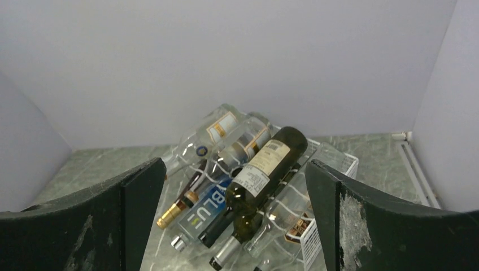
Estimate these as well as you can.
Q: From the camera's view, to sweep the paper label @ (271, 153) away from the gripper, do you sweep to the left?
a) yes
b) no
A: b)
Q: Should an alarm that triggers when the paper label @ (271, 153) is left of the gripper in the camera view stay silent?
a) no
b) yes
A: b)
